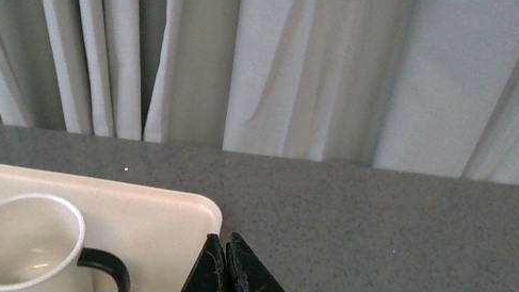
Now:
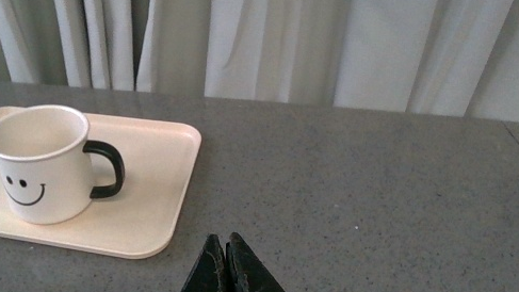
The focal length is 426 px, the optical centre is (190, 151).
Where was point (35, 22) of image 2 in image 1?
[28, 61]
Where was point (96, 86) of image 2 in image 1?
[98, 133]
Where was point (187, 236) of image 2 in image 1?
out of view
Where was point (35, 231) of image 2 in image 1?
out of view
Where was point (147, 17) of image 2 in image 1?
[159, 62]
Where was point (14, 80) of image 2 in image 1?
[5, 122]
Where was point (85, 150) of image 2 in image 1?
[80, 264]
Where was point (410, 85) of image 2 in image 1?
[471, 152]
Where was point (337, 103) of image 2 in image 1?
[379, 164]
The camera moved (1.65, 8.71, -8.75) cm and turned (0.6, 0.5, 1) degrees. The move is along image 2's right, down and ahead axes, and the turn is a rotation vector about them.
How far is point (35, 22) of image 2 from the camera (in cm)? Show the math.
Match in image 1: (28, 61)
Lens distortion: small
Without the rotation = (28, 61) rotated by (-0.6, -0.5, -1) degrees = (23, 68)
Parallax in y = 68 − 22 = 46 px
Pixels from centre = 68 − 151 = -83 px
Depth = (focal length × move down − pixels from centre × move ahead) ÷ parallax = (426 × 8.71 − (-83) × (-8.75)) ÷ 46 = (3710.46 − 726.25) ÷ 46 = 2984.21 ÷ 46 = 64.9 cm
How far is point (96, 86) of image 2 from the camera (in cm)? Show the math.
Match in image 1: (98, 133)
Lens distortion: small
Without the rotation = (98, 133) rotated by (-0.6, -0.5, -1) degrees = (94, 139)
Parallax in y = 139 − 86 = 53 px
Pixels from centre = 139 − 151 = -12 px
Depth = (focal length × move down − pixels from centre × move ahead) ÷ parallax = (426 × 8.71 − (-12) × (-8.75)) ÷ 53 = (3710.46 − 105) ÷ 53 = 3605.46 ÷ 53 = 68.0 cm
